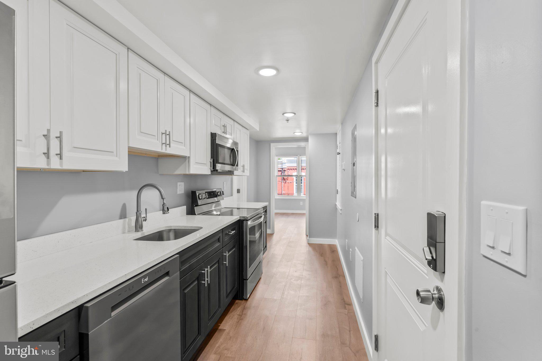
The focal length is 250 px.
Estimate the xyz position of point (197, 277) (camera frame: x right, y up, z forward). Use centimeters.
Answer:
(-53, -70, 181)

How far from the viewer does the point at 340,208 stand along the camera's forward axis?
420cm

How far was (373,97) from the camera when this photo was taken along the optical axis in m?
1.68

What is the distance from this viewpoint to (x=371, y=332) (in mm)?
1800

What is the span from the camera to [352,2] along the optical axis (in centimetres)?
134

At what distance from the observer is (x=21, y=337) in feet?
2.40

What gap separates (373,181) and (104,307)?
157 cm

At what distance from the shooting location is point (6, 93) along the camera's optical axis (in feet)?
1.85

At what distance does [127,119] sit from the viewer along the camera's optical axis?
5.35 ft

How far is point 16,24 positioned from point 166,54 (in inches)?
33.3

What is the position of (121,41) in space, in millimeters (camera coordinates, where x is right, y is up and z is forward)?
(-925, 862, 1551)

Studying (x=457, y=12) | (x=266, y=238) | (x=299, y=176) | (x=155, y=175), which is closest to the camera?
(x=457, y=12)

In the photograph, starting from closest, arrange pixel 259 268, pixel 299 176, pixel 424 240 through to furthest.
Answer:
pixel 424 240
pixel 259 268
pixel 299 176

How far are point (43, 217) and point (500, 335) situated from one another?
1932mm

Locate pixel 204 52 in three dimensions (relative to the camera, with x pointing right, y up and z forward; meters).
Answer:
(-0.49, 0.95, 1.86)

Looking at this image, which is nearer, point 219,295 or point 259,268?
point 219,295

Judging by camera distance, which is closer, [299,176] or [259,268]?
[259,268]

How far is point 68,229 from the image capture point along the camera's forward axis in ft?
4.96

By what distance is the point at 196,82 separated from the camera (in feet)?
7.22

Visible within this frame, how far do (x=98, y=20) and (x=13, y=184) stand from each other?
3.91 ft

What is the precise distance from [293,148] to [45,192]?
8.18m

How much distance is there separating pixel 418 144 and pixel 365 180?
107 centimetres

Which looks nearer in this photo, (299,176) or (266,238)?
(266,238)
